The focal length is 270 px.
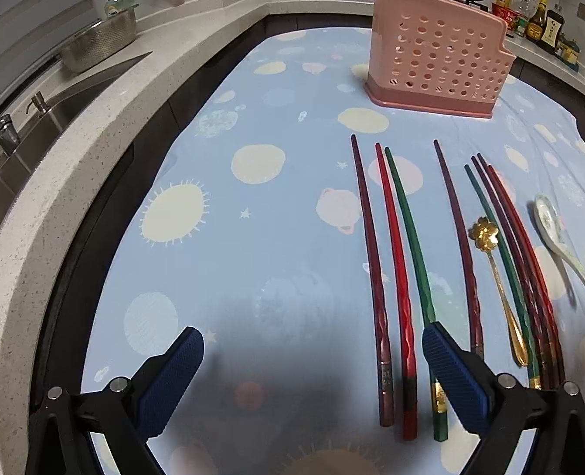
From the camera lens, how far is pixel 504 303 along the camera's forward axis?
0.481 feet

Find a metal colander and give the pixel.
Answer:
(100, 43)

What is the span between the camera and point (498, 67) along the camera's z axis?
0.203m

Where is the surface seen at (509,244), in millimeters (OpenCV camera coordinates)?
(180, 4, 170)

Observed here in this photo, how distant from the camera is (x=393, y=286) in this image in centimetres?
16.4

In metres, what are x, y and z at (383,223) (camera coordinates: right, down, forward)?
(0.067, -0.011, 0.190)

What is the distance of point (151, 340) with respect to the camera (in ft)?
0.518

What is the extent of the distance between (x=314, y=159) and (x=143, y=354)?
8.22 inches

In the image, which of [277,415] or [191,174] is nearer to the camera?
[277,415]

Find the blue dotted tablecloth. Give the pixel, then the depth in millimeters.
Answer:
(245, 248), 189 millimeters

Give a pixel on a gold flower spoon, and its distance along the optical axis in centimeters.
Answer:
(484, 233), 16.7 centimeters

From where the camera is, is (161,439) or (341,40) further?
(341,40)

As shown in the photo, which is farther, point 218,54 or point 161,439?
point 218,54

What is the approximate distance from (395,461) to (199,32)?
24.98 inches

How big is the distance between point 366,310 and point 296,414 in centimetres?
7.6

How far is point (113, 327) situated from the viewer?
0.540 ft

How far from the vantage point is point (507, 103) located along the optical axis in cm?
29.6

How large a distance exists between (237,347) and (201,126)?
0.237m

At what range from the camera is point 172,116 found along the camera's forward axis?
33.4cm

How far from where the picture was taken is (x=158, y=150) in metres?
0.302
